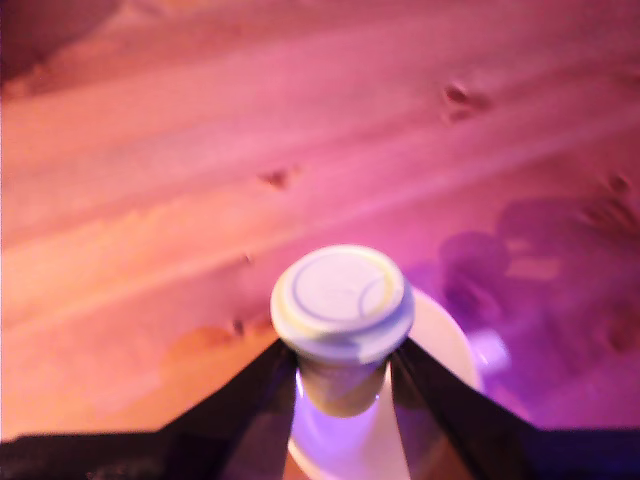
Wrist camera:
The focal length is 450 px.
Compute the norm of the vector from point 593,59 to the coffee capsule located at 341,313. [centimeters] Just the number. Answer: 36.5
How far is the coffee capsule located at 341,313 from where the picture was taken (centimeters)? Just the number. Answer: 9.8
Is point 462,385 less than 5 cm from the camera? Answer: no
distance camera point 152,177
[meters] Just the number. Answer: 0.273
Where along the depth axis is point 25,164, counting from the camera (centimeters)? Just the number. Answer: 26.5
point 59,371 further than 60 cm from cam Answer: no
